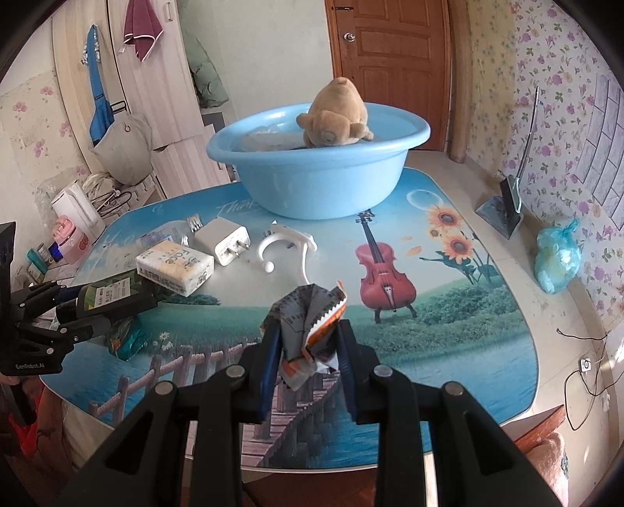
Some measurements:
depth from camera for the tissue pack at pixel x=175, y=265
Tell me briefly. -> About 6.9 inches from the camera.
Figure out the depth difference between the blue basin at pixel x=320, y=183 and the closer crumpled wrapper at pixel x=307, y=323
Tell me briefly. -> Estimated 3.5 inches.
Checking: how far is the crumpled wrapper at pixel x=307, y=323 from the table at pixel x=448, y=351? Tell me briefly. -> About 4.3 inches apart.
